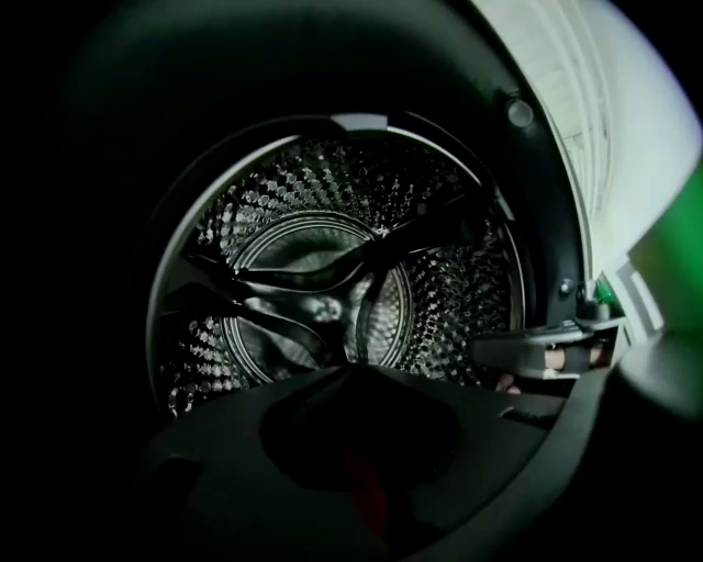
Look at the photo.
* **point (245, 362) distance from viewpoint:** 33.1 centimeters
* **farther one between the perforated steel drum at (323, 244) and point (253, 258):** the perforated steel drum at (323, 244)
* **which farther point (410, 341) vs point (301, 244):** point (410, 341)
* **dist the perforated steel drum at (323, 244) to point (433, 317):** 36.7 centimeters
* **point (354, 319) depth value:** 46.6 centimeters
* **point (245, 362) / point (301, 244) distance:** 32.6 centimeters
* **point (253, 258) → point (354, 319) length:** 31.3 centimeters
